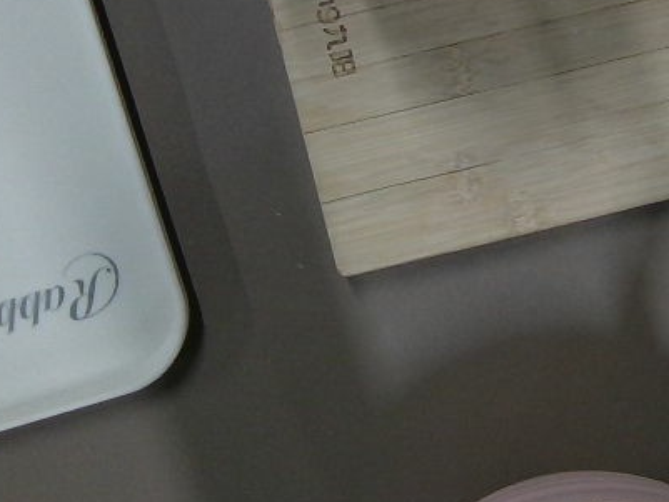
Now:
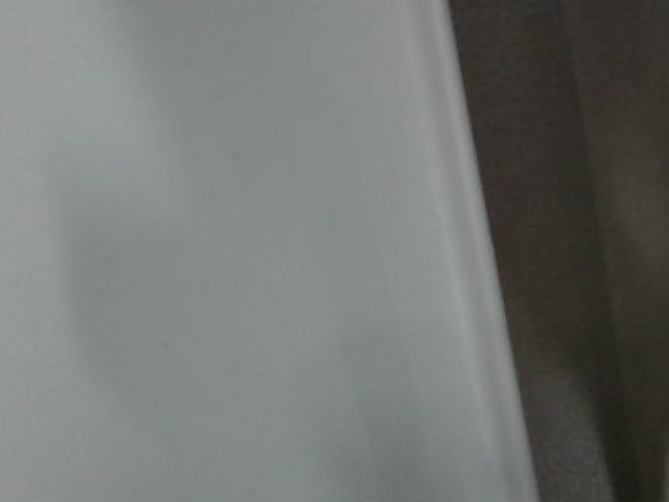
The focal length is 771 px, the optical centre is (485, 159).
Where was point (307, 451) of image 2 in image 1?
[63, 200]
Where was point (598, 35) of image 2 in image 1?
[169, 0]
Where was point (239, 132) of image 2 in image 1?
[20, 58]
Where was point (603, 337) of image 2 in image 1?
[190, 135]
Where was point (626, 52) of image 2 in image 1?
[182, 6]
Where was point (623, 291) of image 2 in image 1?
[196, 112]
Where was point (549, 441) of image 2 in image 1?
[173, 186]
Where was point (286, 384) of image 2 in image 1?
[51, 169]
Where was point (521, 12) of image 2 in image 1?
out of view
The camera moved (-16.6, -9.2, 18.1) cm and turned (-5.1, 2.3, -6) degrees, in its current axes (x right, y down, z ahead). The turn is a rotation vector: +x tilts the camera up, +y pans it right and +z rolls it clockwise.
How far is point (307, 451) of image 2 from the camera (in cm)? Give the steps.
Match in image 1: (63, 200)
Lens distortion: small
Corrected for the turn = (63, 200) rotated by (5.1, -2.3, 6) degrees = (23, 84)
Disparity in y = 84 − 451 = -367 px
Pixels from centre = 84 − 159 = -75 px
Depth = (focal length × move down − pixels from centre × move ahead) ÷ disparity = (771 × (-9.2) − (-75) × 18.1) ÷ (-367) = (-7093.2 − (-1357.5)) ÷ (-367) = -5735.7 ÷ (-367) = 15.6 cm
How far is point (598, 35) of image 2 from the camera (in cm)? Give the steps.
Match in image 1: (169, 0)
Lens distortion: small
Corrected for the turn = (169, 0) rotated by (5.1, -2.3, 6) degrees = (147, -112)
Disparity in x = 147 − 598 = -451 px
Pixels from centre = 147 − 485 = -338 px
Depth = (focal length × move right − pixels from centre × move ahead) ÷ disparity = (771 × (-16.6) − (-338) × 18.1) ÷ (-451) = (-12798.6 − (-6117.8)) ÷ (-451) = -6680.8 ÷ (-451) = 14.8 cm
